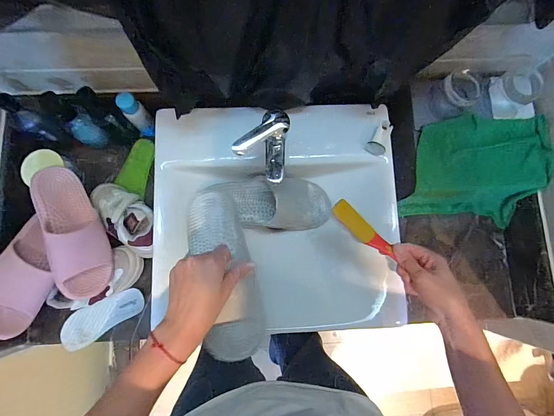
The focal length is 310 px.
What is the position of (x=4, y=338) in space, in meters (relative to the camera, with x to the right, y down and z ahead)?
(-0.469, 0.224, 0.537)

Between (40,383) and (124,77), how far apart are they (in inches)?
23.66

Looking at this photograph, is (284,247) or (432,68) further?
(284,247)

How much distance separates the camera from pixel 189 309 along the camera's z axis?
0.362 meters

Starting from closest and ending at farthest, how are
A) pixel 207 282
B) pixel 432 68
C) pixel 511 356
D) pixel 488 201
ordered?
pixel 207 282 → pixel 432 68 → pixel 488 201 → pixel 511 356

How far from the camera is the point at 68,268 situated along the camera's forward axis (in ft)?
1.828

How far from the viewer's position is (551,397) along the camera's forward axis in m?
1.151

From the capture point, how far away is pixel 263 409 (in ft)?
1.228

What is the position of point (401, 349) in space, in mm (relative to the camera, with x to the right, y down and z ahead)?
(517, 590, 1300)

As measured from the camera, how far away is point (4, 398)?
0.532 meters

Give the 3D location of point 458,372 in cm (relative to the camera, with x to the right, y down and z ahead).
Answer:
(22.0, 19.9, 37.8)

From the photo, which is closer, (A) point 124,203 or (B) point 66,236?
(B) point 66,236

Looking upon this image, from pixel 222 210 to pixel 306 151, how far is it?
209 mm

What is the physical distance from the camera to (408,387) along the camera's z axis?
4.133 ft

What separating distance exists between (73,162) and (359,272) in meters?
0.626

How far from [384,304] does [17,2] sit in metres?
0.652

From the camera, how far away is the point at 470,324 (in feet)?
1.224

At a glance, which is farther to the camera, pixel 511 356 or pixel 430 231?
pixel 511 356

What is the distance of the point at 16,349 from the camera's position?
585 millimetres

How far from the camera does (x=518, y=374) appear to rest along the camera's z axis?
1.228 m

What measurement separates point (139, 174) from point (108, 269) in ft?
0.680

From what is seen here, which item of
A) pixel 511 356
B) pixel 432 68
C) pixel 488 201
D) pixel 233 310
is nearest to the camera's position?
pixel 233 310

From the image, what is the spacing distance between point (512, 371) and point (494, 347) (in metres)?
0.105
